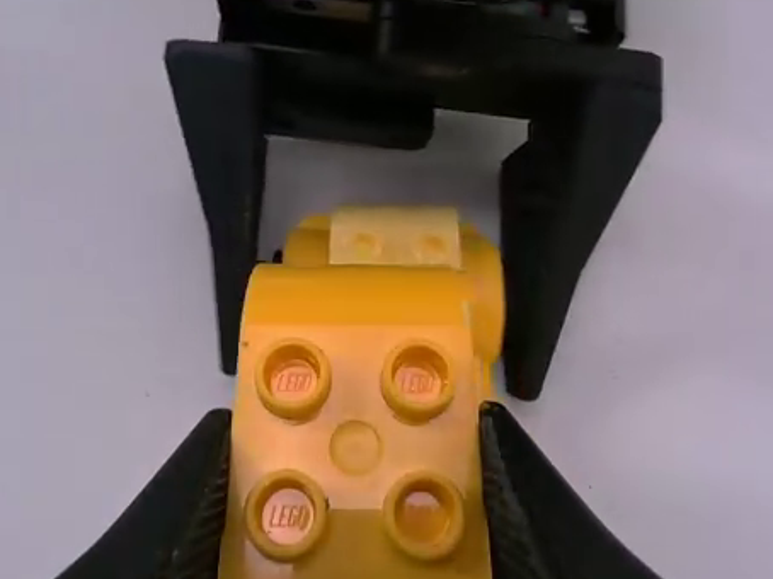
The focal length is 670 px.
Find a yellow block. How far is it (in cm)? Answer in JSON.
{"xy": [372, 332], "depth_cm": 9.8}
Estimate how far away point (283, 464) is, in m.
0.09
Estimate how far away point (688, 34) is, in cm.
26.6
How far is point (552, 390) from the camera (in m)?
0.18
